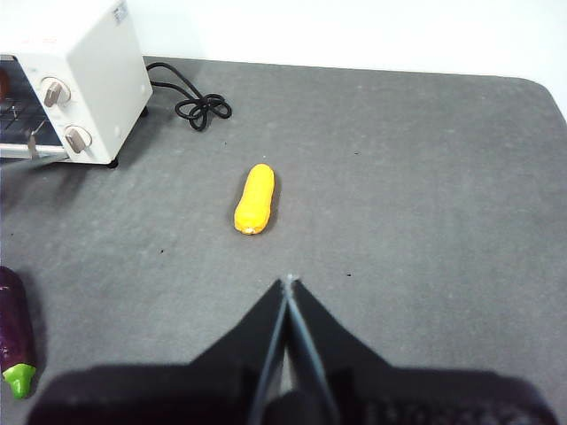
The spot at column 520, row 142 is more remote from the camera than the corn cob seen at column 254, row 199 by 140 mm.
When the spot at column 355, row 162 and the spot at column 553, row 327 are compared by distance to the camera, the closer is the spot at column 553, row 327.
The camera sees the table seen at column 425, row 177 at a depth of 622 mm.
Measured from the camera, the spot at column 18, row 384 is 391 mm away.
Checking the spot at column 198, row 227 against the spot at column 197, row 166, the one with less depth is the spot at column 198, row 227.
Seen from the camera, the spot at column 3, row 56 lies at a depth of 479 mm.
The spot at column 3, row 56 and the table seen at column 425, row 177 are 589 mm apart.
